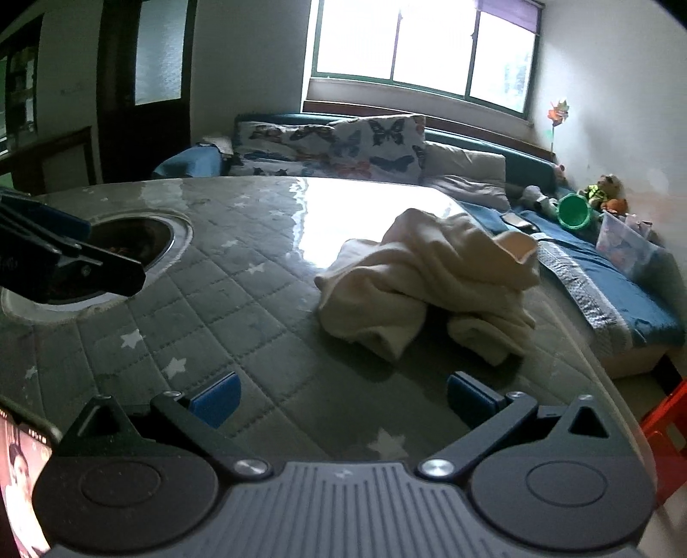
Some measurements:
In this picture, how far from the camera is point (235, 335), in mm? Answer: It's roughly 255 mm from the lens.
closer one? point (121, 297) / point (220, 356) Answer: Point (220, 356) is closer.
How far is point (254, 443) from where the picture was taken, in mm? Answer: Around 178 mm.
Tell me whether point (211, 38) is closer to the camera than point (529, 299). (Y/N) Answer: N
